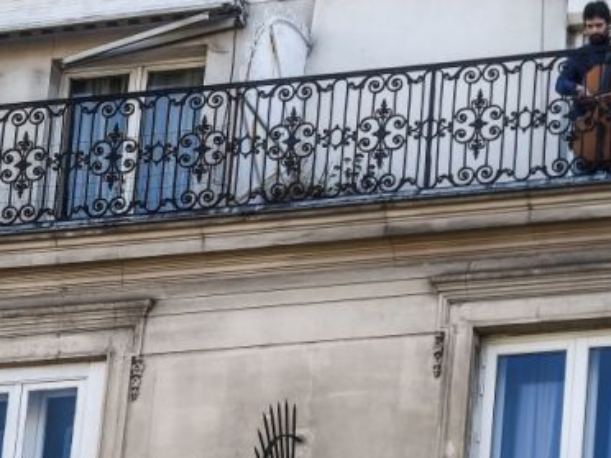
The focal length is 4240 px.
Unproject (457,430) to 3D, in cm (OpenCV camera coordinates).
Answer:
(91, 121, 2536)

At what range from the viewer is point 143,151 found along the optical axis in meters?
27.2

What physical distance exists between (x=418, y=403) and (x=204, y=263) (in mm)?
1803

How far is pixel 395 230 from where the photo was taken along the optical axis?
25952 mm

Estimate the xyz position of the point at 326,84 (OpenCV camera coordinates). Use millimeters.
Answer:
(131, -923, 27108)

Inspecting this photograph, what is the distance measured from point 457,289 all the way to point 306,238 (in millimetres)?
1034

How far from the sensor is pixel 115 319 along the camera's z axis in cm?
2650

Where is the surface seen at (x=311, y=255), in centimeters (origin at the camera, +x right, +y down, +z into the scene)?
(4, 16, 2619)

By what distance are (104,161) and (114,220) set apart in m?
1.15

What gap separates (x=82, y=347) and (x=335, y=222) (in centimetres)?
180

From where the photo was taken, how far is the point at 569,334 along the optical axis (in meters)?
25.5

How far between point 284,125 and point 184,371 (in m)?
1.77

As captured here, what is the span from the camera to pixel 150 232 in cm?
2652

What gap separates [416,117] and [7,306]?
112 inches

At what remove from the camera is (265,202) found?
2641 cm

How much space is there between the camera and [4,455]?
86.6 feet

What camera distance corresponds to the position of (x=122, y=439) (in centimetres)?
2612

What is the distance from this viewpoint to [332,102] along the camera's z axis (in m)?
26.8
